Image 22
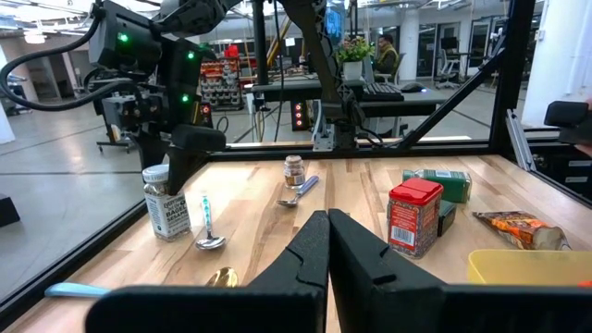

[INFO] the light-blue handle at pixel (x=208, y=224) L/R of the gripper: Left.
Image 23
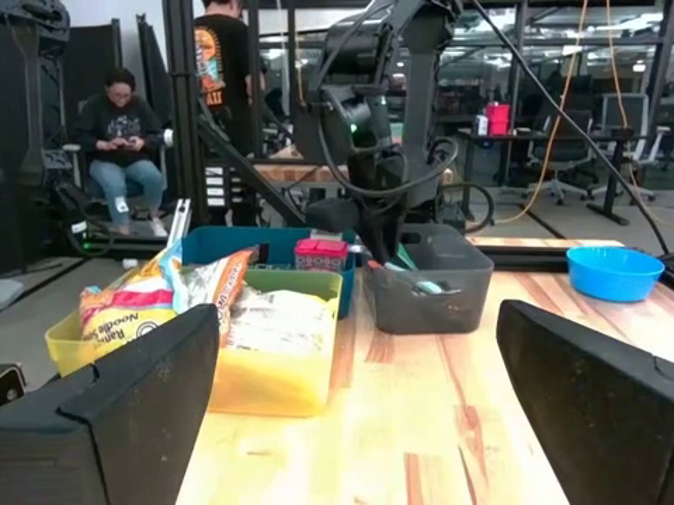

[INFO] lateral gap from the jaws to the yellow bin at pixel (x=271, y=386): Left by 5.5 centimeters.
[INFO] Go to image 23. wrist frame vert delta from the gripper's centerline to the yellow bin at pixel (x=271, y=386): Down by 17.9 centimeters.
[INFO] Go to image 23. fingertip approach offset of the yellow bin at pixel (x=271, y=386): 21.4 centimeters.
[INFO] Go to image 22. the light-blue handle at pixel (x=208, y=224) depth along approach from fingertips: 32.0 centimeters.
